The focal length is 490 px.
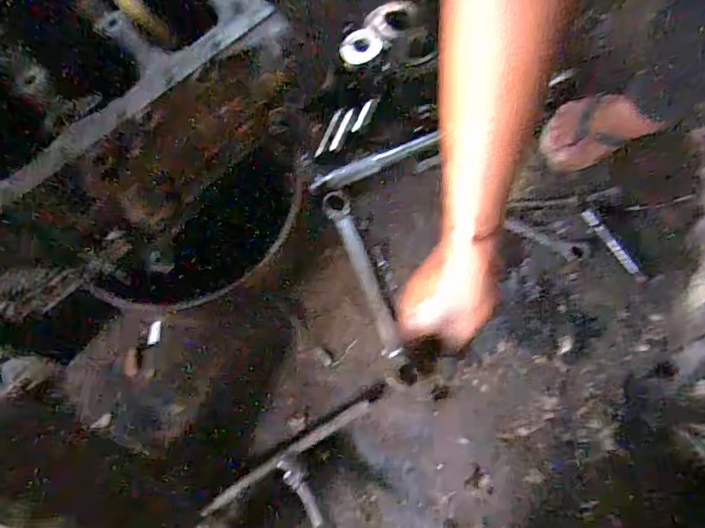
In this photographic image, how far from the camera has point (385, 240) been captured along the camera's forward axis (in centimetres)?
74.0

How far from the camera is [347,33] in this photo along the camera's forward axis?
33.04 inches

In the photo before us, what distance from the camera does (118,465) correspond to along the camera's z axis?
0.597 m

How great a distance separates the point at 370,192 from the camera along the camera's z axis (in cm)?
75.2

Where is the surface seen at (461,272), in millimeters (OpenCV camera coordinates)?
(81, 6, 365)

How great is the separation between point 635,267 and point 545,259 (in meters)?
0.123

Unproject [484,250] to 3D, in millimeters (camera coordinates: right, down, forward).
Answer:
(95, -10, 355)

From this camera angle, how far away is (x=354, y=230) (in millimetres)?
746

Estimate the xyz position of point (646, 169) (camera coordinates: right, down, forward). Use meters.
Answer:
(0.420, -0.134, 0.706)

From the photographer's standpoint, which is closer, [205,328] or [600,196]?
[205,328]

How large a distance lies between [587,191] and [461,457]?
42.4 cm

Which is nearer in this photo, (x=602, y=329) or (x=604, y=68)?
(x=602, y=329)

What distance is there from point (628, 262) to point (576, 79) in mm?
297

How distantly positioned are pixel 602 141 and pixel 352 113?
0.382 metres

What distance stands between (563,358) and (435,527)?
27.4 centimetres

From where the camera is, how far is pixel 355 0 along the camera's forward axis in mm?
820

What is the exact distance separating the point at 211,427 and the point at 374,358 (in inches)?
9.07

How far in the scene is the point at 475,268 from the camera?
1.184 ft

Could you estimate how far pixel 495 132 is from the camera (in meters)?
0.318

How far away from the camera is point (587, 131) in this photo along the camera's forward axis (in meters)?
0.741
